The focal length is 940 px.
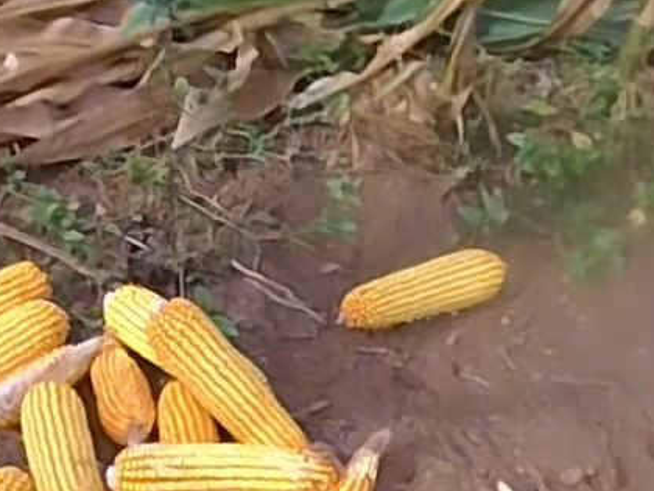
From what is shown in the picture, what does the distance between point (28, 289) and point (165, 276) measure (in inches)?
6.28

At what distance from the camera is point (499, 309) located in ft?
3.842

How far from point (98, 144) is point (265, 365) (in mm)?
421

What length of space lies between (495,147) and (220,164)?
390mm

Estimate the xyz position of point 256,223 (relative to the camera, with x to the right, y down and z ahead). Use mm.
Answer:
(-87, -26, 1149)

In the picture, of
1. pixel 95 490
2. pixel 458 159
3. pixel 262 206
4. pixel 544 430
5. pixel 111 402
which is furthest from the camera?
pixel 458 159

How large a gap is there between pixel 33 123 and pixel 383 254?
508mm

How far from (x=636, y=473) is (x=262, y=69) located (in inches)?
30.33

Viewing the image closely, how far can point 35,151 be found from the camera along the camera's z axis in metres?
1.156

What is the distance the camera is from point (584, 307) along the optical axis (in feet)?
3.926

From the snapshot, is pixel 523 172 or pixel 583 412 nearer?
pixel 583 412

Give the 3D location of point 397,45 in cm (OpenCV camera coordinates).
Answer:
(8.8, -25.7, 126.7)

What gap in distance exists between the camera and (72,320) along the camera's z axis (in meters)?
0.983

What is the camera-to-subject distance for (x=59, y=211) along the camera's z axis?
42.98 inches

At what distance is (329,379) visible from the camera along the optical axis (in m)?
0.986

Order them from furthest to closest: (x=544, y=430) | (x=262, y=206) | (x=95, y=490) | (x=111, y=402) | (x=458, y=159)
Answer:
1. (x=458, y=159)
2. (x=262, y=206)
3. (x=544, y=430)
4. (x=111, y=402)
5. (x=95, y=490)

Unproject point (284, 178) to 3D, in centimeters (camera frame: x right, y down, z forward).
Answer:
(-5.7, -8.7, 123.7)

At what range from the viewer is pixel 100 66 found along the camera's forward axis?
1300 mm

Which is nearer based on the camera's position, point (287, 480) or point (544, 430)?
point (287, 480)

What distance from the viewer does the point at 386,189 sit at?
1237mm

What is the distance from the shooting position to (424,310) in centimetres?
111.1

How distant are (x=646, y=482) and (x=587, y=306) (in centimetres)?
26.9
